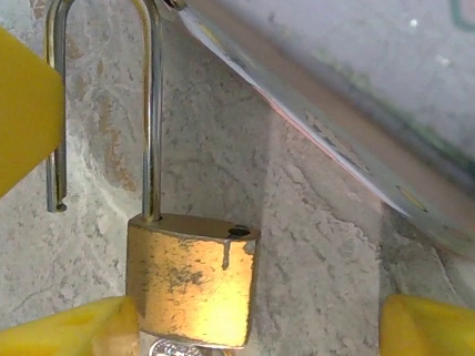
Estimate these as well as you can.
In order to align with the padlock at 191,271, should the arm translate left or right?

Left.

